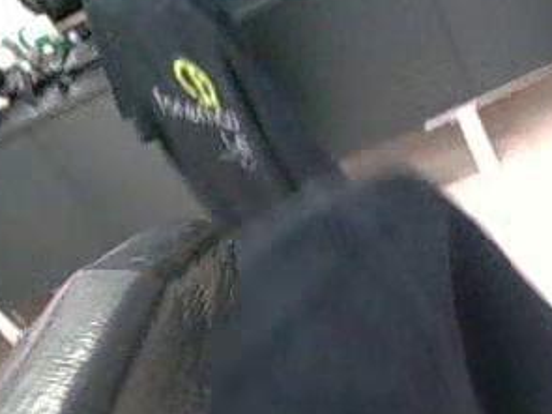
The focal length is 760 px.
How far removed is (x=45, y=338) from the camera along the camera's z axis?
69 millimetres

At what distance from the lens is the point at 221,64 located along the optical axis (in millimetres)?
943

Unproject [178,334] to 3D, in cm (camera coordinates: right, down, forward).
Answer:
(-1.0, 1.3, 7.7)

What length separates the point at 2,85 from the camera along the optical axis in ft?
4.967

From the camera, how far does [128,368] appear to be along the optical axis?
0.216 ft

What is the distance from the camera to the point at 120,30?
1046 mm

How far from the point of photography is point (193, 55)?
3.192 feet

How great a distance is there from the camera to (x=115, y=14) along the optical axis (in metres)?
1.026

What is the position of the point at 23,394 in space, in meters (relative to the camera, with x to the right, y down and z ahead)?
(-0.020, 0.015, 0.063)

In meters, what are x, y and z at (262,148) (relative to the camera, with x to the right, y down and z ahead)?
(-0.014, -0.073, 0.989)

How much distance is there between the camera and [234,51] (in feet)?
3.052

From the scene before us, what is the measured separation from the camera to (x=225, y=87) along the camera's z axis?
96.2 cm
